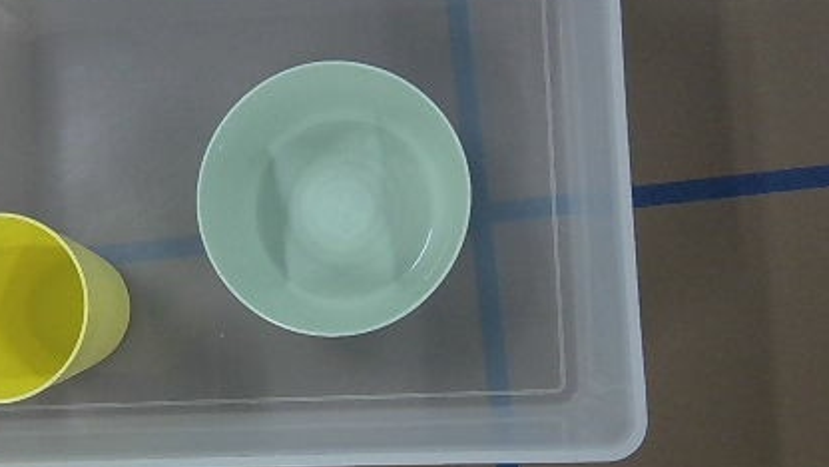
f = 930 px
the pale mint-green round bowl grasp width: 12cm
